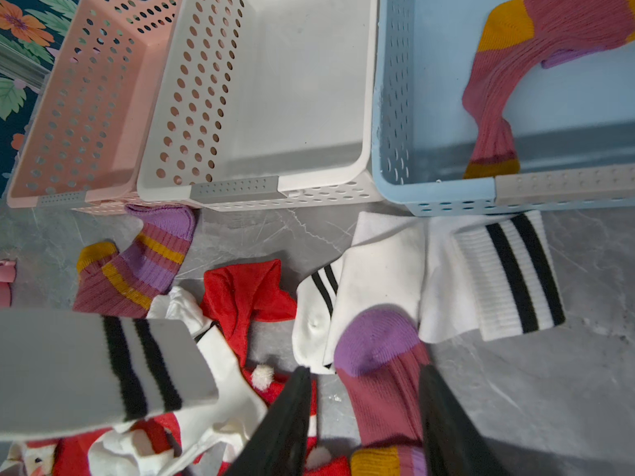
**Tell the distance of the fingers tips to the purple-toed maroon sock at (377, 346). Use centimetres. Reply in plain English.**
The purple-toed maroon sock at (377, 346) lies roughly 11.6 centimeters from the fingertips.

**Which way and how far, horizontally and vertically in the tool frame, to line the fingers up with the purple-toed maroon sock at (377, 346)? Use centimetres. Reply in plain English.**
Aligning the claw with the purple-toed maroon sock at (377, 346) in the gripper frame takes 1.4 centimeters to the right and 8.0 centimeters down.

